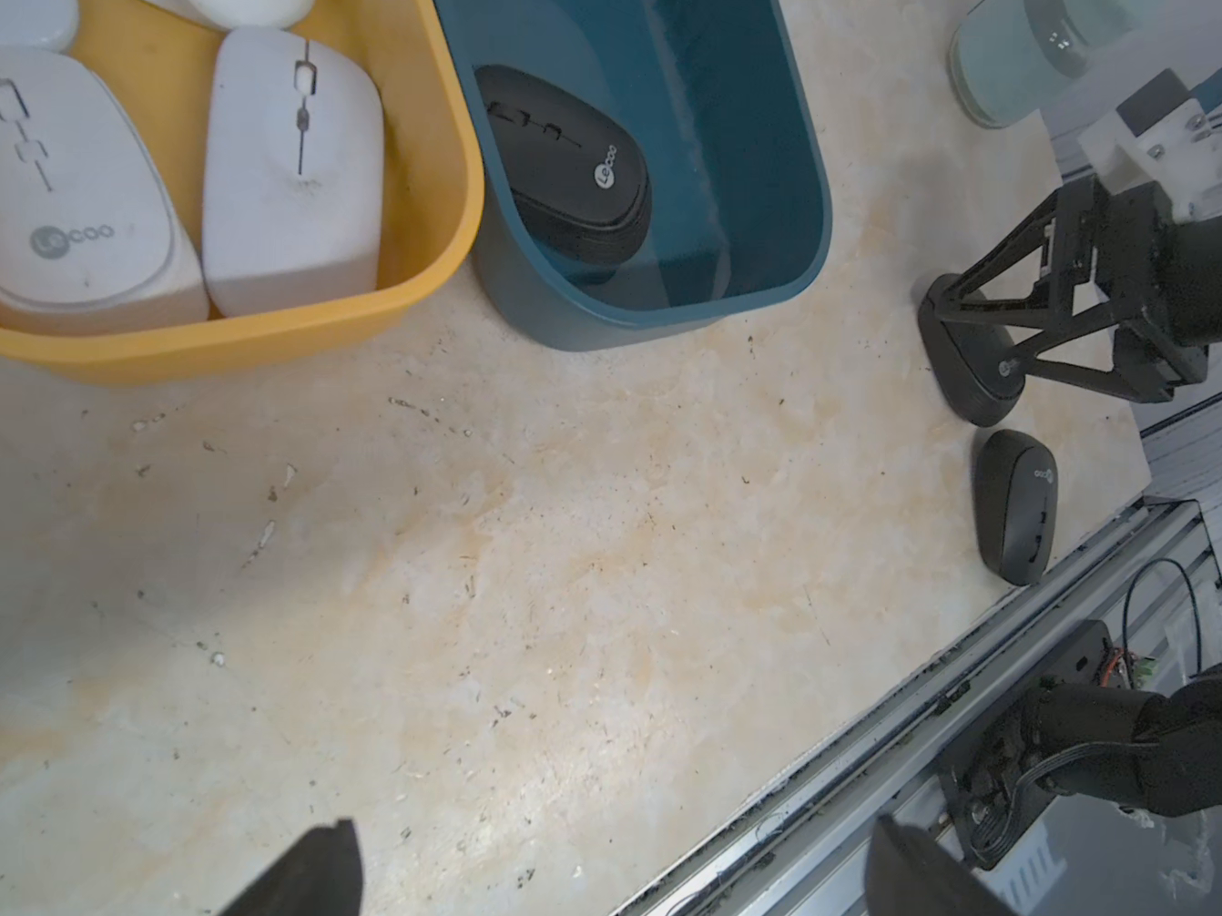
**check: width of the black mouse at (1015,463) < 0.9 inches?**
no

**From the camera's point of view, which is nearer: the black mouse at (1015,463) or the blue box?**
the blue box

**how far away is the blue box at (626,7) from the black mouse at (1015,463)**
roughly 13.7 inches

